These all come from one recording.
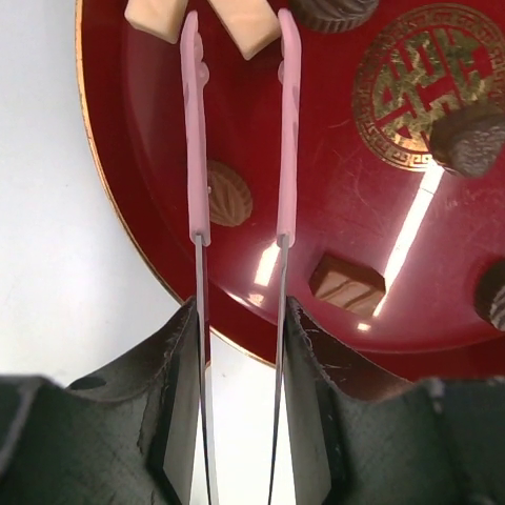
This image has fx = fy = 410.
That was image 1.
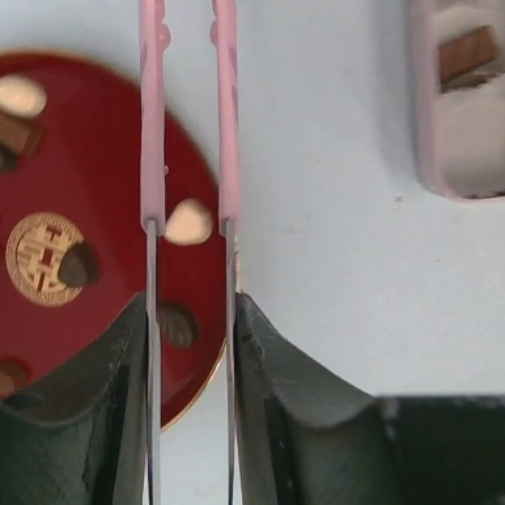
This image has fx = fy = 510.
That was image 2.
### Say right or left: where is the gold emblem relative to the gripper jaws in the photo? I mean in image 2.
Left.

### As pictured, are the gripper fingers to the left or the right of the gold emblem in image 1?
Left.

